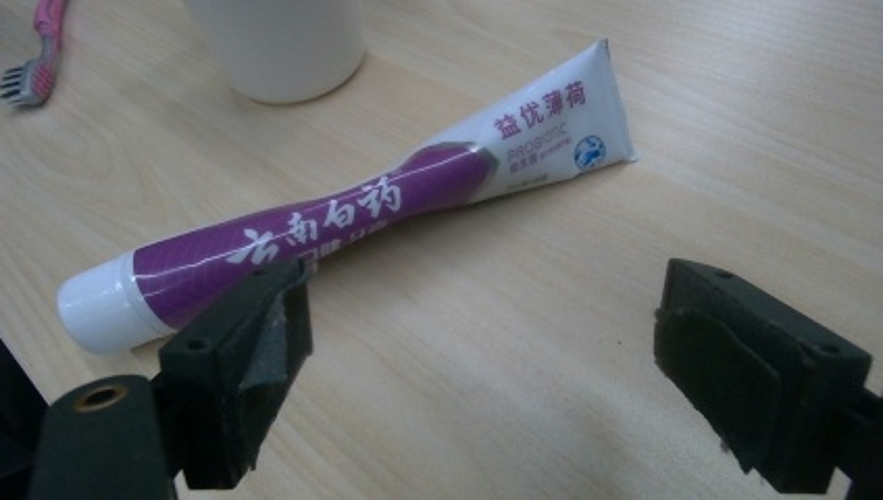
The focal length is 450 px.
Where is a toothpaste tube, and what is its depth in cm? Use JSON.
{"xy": [550, 134], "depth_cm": 15.4}
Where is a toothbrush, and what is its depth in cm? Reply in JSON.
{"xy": [28, 80], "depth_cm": 22.4}
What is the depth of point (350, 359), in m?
0.14
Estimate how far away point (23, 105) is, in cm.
22.6
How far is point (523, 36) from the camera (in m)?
0.23
